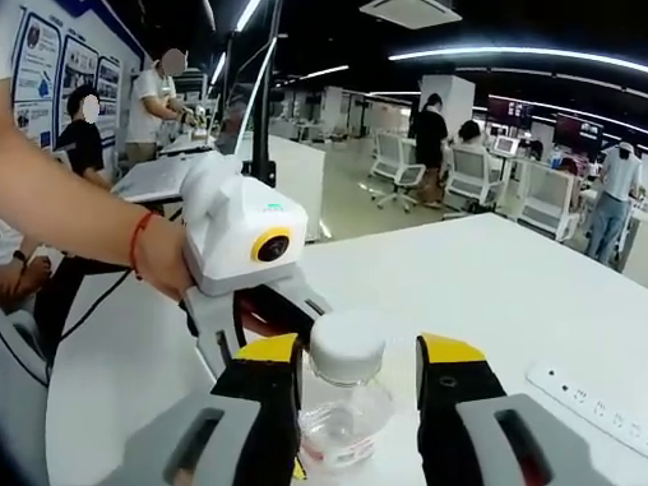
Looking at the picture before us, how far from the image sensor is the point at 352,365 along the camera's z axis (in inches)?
3.90

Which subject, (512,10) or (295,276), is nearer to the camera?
(295,276)

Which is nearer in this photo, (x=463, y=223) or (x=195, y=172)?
(x=195, y=172)

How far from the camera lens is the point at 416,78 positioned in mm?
4298

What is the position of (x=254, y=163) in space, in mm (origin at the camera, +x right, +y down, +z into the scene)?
(-152, -166, 549)

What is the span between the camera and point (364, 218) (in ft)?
9.06

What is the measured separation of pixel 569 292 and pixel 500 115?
3.23 m

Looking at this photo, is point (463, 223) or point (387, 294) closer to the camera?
point (387, 294)

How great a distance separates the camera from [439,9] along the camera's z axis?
191.1 centimetres

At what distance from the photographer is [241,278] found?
0.541ft

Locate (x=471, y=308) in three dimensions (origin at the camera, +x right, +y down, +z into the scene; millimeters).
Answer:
(233, 111, 380)

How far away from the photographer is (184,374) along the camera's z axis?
0.820 ft

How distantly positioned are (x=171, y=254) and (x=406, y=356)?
0.28m

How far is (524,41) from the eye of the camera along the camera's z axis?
218.8 centimetres

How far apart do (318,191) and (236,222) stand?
1911 millimetres

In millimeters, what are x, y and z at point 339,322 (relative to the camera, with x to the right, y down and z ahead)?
(6, 35, 114)

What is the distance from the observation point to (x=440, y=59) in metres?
3.87

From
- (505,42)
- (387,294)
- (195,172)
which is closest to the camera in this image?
(195,172)

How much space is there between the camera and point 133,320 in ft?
1.00

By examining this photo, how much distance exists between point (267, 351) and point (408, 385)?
9.05 inches

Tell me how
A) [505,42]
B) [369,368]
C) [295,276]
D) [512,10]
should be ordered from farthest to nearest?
[505,42]
[512,10]
[295,276]
[369,368]

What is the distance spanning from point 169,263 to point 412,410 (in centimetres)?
26.5

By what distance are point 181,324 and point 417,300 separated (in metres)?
0.35
